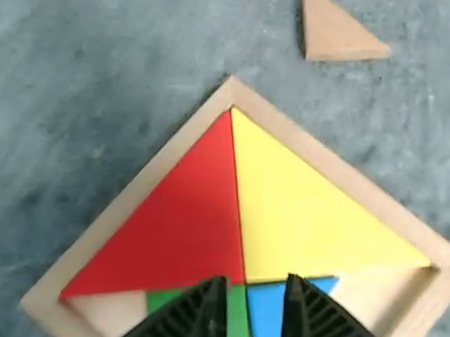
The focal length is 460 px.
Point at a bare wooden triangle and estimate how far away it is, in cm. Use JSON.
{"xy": [332, 35], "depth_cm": 18.7}
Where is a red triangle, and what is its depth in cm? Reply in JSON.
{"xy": [176, 230], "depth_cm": 17.0}
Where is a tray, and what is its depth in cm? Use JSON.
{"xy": [449, 264], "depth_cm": 17.0}
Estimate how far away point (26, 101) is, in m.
0.188
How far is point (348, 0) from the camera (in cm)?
19.7
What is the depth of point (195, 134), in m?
0.177
